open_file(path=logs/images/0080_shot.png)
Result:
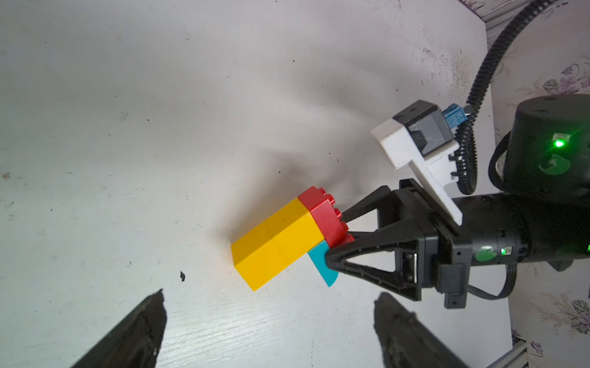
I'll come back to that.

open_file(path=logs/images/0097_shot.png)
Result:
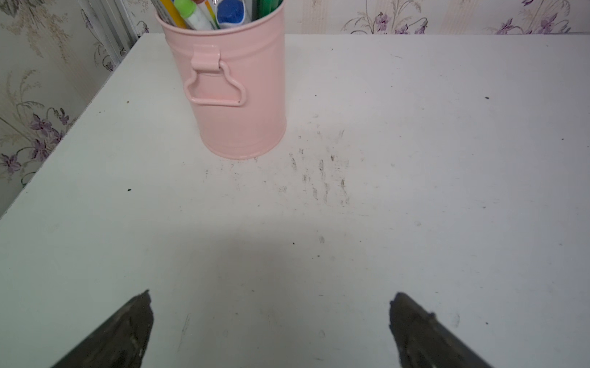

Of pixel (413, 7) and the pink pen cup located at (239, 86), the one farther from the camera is pixel (413, 7).
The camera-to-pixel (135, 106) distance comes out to 27.3 centimetres.
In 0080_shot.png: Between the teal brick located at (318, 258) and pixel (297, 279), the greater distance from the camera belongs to pixel (297, 279).
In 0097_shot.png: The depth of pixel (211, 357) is 15.2 centimetres.
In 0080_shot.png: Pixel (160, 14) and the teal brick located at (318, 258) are 26.0 centimetres apart.
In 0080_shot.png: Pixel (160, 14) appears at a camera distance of 20.3 centimetres.
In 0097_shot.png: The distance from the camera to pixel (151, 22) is 37.2 centimetres.
